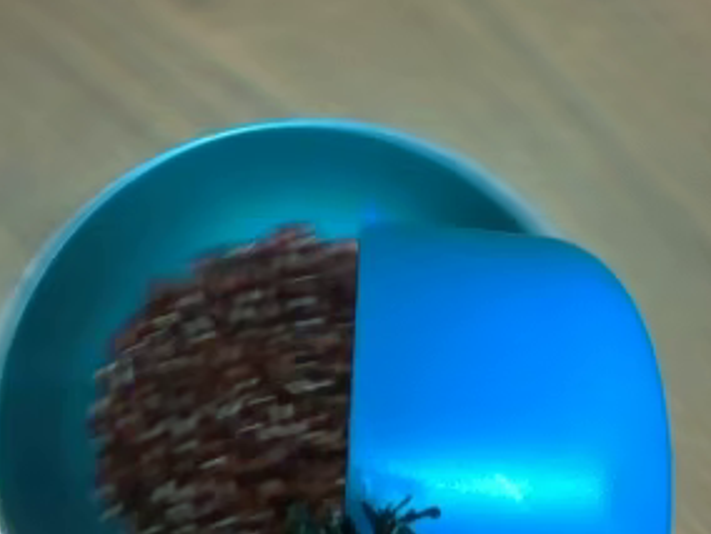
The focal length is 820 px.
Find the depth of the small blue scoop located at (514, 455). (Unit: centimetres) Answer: 10.9
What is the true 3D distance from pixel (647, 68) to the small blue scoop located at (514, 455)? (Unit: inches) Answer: 11.3
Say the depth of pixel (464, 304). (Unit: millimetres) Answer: 120
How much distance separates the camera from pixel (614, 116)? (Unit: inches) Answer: 13.6
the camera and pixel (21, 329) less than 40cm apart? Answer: yes
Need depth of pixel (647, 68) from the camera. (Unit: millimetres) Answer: 350
